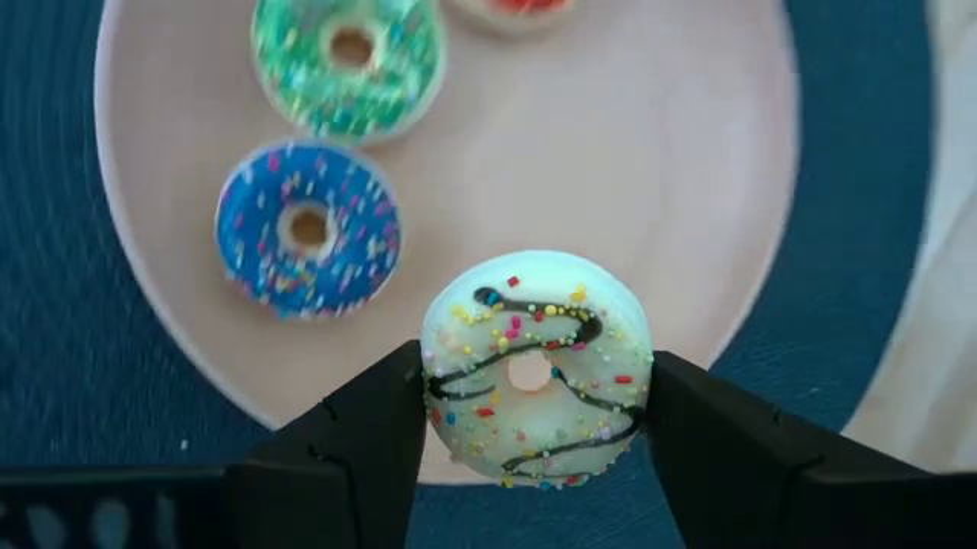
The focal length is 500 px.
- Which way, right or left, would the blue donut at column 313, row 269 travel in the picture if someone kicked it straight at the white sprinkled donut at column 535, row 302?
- Right
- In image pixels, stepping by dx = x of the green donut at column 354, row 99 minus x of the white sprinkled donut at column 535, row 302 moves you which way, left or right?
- Left
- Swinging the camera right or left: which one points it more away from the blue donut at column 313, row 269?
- Right
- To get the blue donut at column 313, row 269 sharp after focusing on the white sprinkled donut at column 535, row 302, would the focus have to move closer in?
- No
